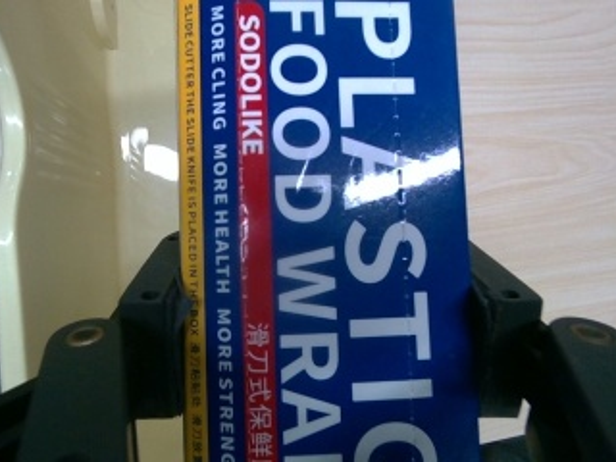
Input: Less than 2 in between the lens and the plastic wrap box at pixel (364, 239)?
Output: No.
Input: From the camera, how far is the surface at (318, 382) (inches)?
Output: 3.1
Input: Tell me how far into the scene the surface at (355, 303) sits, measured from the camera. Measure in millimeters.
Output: 81
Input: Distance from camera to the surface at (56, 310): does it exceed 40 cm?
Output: No.
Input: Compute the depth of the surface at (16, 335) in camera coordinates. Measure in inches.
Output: 6.1
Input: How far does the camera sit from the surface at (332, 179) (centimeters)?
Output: 8.2
